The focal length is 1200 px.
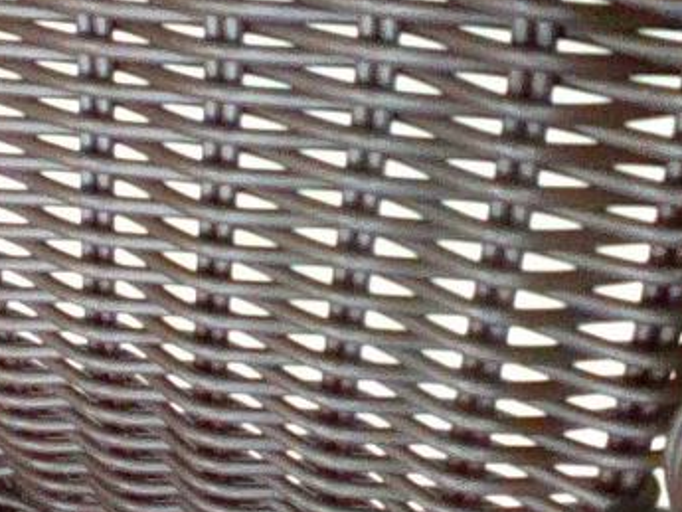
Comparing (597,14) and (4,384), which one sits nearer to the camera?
(597,14)

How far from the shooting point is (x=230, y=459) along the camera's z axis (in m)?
0.208

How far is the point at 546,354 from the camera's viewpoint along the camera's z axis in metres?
0.180

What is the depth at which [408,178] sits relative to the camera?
7.04 inches

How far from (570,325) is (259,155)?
53 mm

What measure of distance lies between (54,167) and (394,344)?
0.065 metres

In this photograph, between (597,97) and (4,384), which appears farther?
(4,384)

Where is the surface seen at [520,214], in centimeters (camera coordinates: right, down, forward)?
(2.5, -0.6, 17.4)

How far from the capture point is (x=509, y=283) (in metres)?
0.178

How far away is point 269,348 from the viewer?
0.196 m

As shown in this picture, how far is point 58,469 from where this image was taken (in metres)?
0.226

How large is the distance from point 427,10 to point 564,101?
0.074 ft

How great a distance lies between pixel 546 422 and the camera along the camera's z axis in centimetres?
18.4

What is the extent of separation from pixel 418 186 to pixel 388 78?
0.055 ft

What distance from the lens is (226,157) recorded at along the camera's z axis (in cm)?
18.9

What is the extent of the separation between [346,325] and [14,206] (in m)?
0.062

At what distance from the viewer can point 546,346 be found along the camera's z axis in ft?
0.589

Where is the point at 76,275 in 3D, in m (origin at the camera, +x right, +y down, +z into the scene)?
(-0.046, 0.003, 0.205)

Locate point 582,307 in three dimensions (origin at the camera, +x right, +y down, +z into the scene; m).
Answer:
(0.034, 0.007, 0.176)

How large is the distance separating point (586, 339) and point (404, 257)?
2.9 cm
